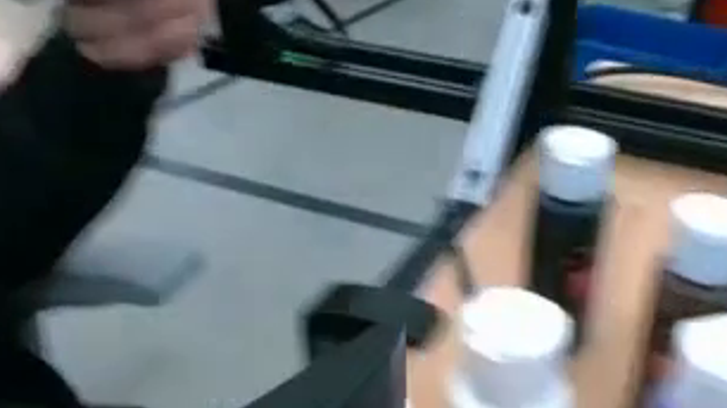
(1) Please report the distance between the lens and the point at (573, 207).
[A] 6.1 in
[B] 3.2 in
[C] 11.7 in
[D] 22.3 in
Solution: [C]
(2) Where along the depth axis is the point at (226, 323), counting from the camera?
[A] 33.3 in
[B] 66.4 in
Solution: [B]
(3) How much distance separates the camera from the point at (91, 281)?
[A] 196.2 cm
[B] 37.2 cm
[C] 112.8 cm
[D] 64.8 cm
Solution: [D]
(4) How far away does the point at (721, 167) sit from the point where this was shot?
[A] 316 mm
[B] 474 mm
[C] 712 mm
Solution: [B]
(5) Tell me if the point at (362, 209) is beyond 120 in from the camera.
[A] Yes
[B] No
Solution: [B]
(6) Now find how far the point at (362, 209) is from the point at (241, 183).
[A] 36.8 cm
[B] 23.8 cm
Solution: [A]
